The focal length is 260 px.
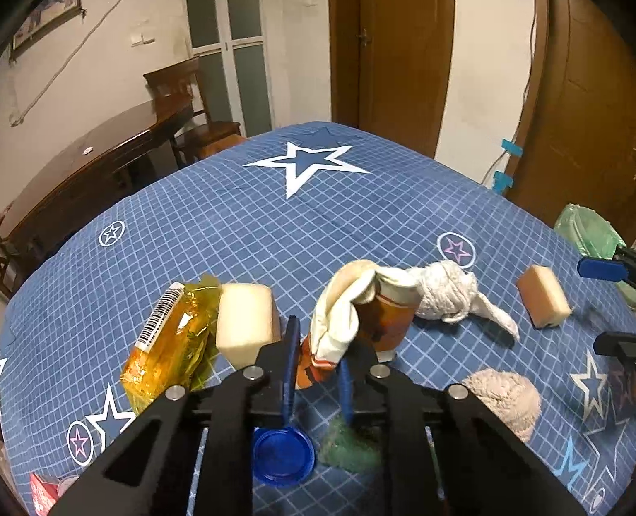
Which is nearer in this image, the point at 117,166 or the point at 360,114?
the point at 117,166

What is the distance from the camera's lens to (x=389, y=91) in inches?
57.92

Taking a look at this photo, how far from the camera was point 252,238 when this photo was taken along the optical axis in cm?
22.6

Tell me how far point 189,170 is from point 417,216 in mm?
318

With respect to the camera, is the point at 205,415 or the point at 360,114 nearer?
the point at 205,415

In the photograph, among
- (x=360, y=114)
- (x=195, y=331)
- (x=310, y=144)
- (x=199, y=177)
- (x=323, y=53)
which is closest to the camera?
(x=195, y=331)

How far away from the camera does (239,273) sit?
0.656ft

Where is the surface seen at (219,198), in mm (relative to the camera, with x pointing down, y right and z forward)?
(-69, -113, 272)

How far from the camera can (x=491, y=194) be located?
0.270 m

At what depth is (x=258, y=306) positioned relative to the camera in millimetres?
141

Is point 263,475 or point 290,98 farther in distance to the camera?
point 290,98

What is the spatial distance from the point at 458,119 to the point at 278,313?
4.529ft

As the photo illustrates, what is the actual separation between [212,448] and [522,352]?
0.206 m

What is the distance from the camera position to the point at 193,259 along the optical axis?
0.212m

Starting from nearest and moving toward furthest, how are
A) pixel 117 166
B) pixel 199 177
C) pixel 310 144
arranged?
pixel 199 177
pixel 310 144
pixel 117 166

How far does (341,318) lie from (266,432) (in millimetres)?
89

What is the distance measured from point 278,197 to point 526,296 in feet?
0.859

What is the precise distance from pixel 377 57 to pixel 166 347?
6.474ft

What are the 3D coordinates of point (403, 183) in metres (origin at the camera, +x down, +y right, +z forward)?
(-0.089, 0.102, 0.281)

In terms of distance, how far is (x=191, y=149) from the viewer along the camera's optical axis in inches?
51.05

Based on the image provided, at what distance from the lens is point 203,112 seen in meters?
1.484

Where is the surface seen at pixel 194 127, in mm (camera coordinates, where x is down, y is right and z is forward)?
(-959, -900, 1524)

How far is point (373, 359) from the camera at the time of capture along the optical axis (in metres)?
0.086
